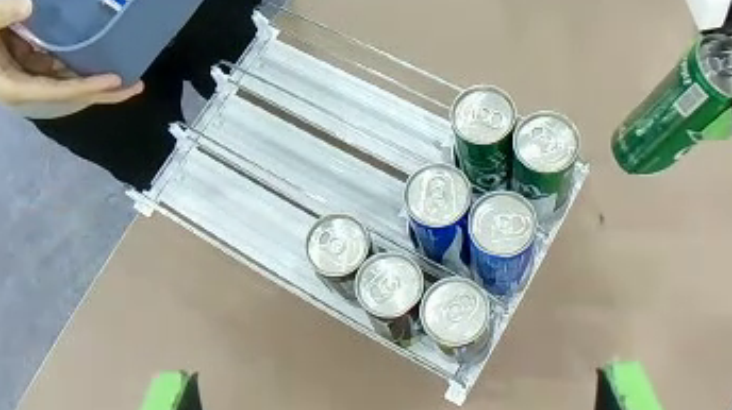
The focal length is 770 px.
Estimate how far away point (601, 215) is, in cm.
69.9
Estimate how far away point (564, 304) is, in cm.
67.0
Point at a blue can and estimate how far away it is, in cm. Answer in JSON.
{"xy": [505, 215], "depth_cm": 56.1}
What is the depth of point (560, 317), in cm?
66.6
